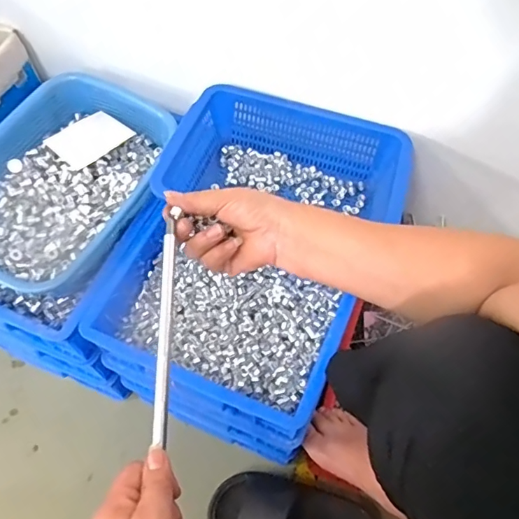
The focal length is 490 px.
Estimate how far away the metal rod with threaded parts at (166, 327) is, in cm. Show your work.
Edge pixels: (173, 207), (157, 447)
Actual size ≈ 20.9 cm
Apparent size = √((173 - 157)² + (447 - 207)²) = 241 px
Depth = focal length × actual size / apparent size = 490 × 20.9 / 241 = 42.5 cm
